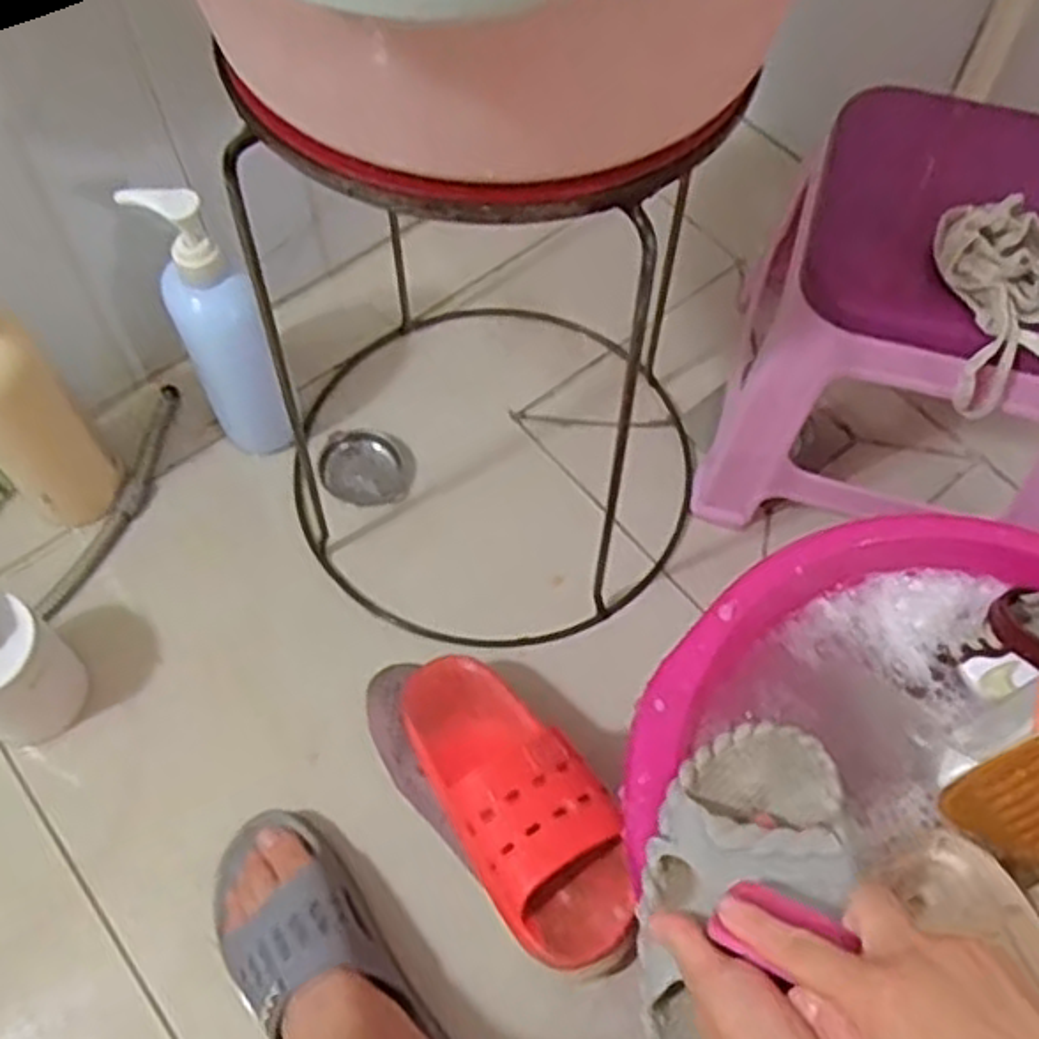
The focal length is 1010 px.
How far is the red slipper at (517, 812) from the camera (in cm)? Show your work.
Edges: (436, 659), (616, 960)
True span parallel to the image plane: about 23.4 cm
Span in pixels = sqrt((616 - 436)^2 + (960 - 659)^2) = 351 px
Distance from the camera = focal length * true span / span in pixels = 1010 * 23.4 / 351 = 67.3 cm
